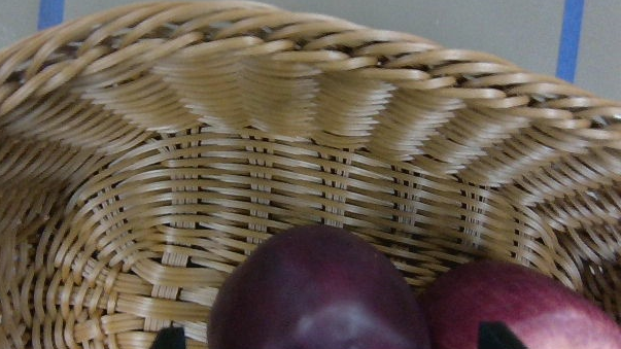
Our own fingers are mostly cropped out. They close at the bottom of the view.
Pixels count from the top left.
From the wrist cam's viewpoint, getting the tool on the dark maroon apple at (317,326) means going up.
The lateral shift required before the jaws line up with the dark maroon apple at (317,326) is 0.4 centimeters to the left.
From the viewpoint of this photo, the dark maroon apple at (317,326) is 14.4 centimeters away.
